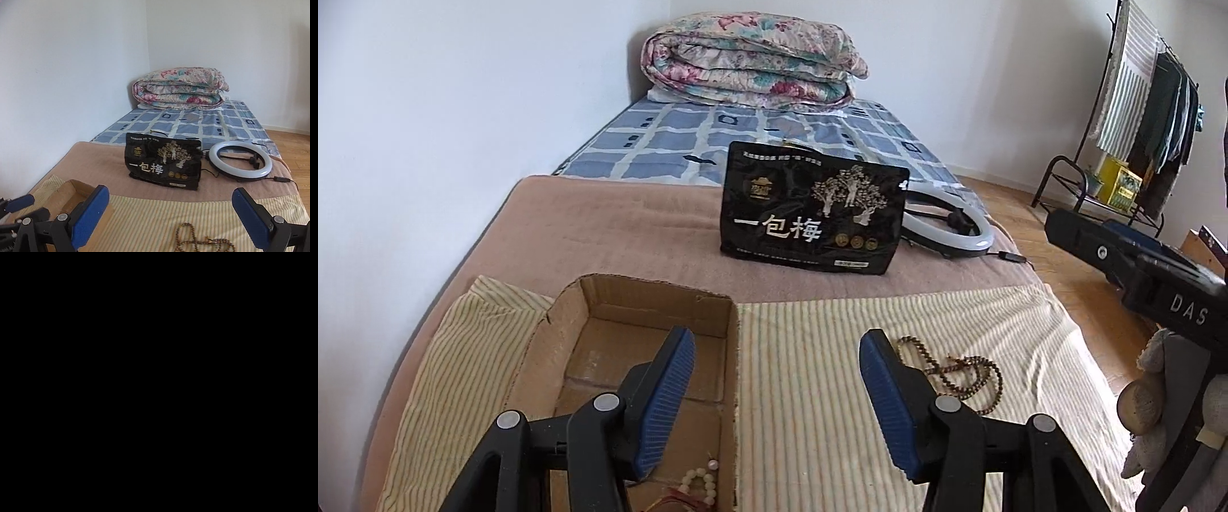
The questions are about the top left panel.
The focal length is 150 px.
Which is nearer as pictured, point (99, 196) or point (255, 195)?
point (99, 196)

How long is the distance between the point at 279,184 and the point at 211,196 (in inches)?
9.86

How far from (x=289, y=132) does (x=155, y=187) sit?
182.1 cm

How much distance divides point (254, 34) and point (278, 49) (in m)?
0.30

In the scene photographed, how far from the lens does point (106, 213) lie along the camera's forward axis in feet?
1.03

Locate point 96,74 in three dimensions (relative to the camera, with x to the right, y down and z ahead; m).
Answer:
(-0.364, -0.316, 0.826)

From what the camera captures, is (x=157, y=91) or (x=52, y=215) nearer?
(x=52, y=215)

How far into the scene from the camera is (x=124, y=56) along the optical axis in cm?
108.7

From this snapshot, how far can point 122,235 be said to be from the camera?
27.6 centimetres

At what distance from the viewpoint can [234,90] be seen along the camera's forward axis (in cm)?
137.3

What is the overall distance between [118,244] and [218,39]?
167.2cm

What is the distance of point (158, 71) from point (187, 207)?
1029 millimetres

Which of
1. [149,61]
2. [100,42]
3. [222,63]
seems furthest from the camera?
[149,61]

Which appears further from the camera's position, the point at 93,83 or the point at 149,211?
the point at 93,83

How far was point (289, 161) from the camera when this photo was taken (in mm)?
834

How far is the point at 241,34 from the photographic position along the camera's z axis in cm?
110.9

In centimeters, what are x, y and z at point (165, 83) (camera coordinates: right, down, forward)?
(7.8, -32.4, 110.9)

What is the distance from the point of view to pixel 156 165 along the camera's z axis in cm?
42.7

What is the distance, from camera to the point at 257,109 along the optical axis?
1.34 meters

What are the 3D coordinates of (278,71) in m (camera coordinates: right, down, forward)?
(1.272, -0.634, 1.097)

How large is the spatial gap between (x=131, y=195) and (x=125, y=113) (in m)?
0.86

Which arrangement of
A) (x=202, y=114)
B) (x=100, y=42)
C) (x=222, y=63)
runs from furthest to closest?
(x=222, y=63) > (x=202, y=114) > (x=100, y=42)

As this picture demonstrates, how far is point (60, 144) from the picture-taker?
61.7 cm
